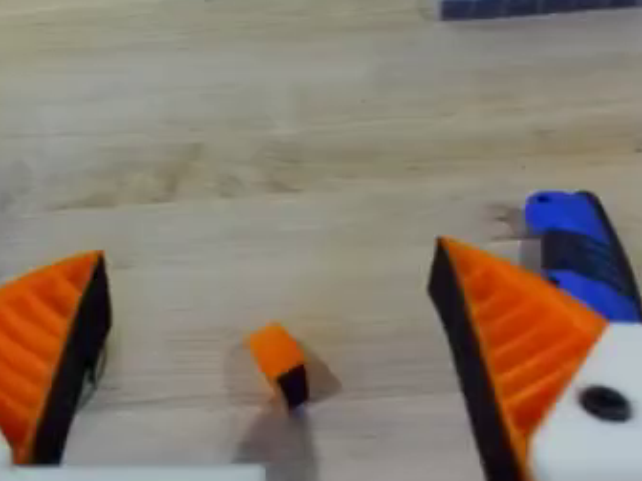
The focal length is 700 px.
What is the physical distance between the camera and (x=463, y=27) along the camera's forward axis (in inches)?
20.08

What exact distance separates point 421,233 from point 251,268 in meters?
0.110

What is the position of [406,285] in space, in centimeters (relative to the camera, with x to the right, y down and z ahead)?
(5.1, 2.7, 43.8)

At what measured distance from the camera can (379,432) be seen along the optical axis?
1.330 feet

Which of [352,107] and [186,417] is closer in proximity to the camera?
[186,417]

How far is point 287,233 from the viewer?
453mm

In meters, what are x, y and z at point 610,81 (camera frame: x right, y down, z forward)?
(0.195, -0.109, 0.488)

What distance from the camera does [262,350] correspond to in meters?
0.360

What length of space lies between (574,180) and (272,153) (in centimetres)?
19.6

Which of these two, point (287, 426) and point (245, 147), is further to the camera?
point (245, 147)

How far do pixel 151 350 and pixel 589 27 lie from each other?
1.228 ft

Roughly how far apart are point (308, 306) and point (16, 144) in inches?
9.60

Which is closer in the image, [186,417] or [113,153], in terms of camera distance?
[186,417]

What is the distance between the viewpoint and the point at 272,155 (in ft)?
1.559

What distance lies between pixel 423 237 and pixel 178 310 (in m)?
0.161

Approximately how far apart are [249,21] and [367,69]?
0.327 ft

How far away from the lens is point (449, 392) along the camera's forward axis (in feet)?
1.357

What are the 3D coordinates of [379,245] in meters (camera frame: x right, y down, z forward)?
(0.036, 0.003, 0.448)

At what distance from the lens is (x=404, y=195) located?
461mm

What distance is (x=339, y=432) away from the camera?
406 mm

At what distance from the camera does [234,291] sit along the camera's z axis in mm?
439
